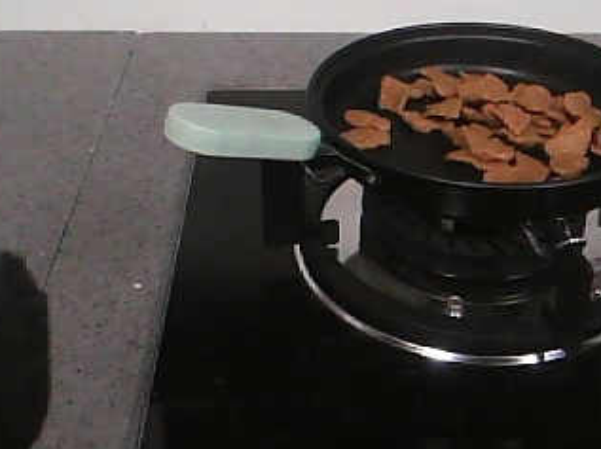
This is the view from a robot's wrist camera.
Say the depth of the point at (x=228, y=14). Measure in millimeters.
693 mm
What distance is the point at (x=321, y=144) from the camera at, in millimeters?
404 mm
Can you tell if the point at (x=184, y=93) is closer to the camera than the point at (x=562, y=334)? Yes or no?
no
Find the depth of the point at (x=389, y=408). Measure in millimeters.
387 mm
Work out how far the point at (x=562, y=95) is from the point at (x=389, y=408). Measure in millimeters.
187 mm
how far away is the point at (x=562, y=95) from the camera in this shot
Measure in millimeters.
465 mm
